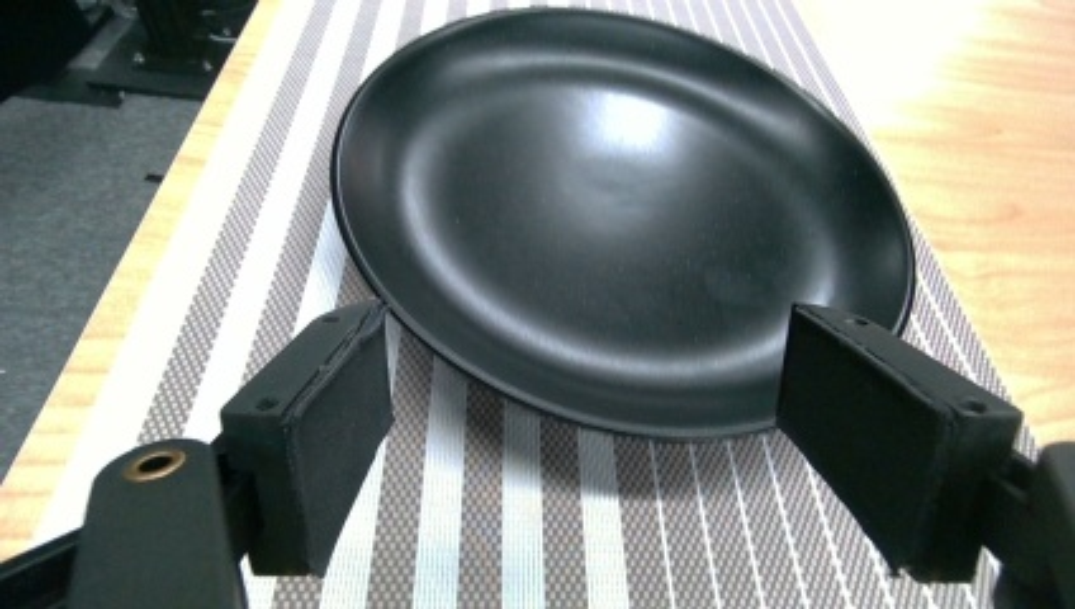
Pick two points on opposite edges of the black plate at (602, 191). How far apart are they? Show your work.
Actual span ≈ 19.8 cm
Opposite edges: (342, 130), (904, 318)
Apparent span = √((904 - 342)² + (318 - 130)²) = 593 px
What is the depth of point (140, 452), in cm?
6.3
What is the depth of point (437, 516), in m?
0.150
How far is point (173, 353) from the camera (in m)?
0.166
